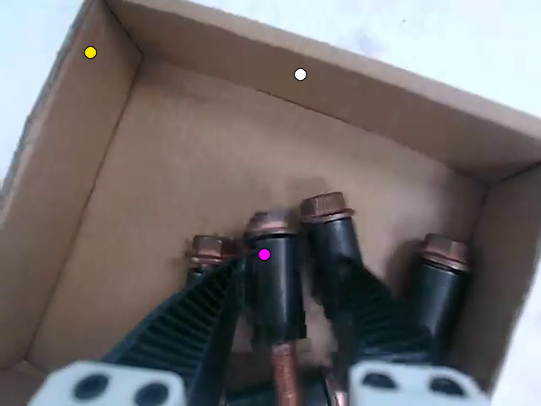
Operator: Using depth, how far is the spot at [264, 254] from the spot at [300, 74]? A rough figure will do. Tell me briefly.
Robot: My estimate is 0.06 m.
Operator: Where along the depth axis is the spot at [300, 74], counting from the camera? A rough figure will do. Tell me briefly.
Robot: It's about 0.13 m away.
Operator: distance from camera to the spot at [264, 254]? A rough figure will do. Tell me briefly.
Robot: It's roughly 0.12 m from the lens.
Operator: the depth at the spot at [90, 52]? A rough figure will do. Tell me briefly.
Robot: It's 0.14 m away.
